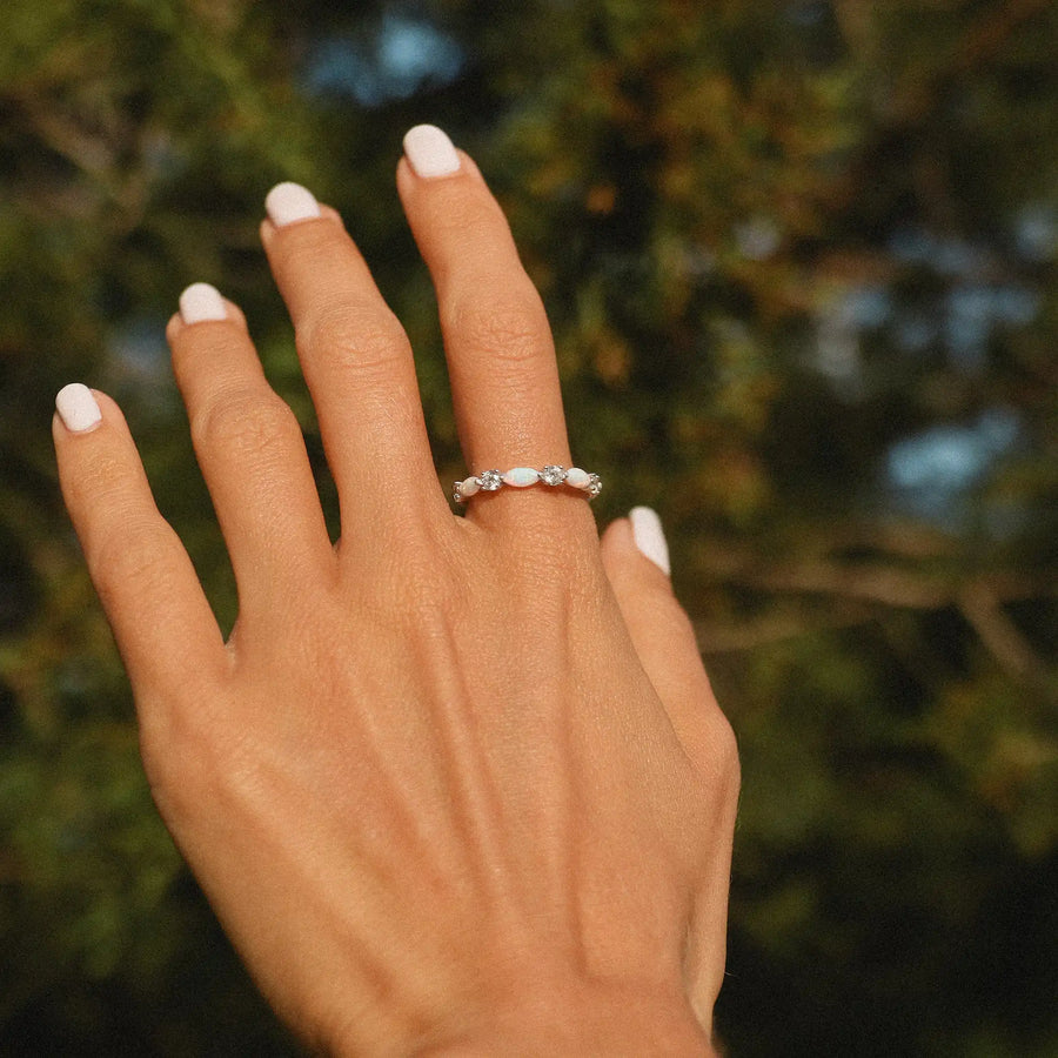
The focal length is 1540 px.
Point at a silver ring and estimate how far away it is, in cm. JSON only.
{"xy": [527, 480], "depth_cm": 21.9}
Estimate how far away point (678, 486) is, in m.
0.311
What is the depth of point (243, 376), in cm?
23.4
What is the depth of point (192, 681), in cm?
21.1
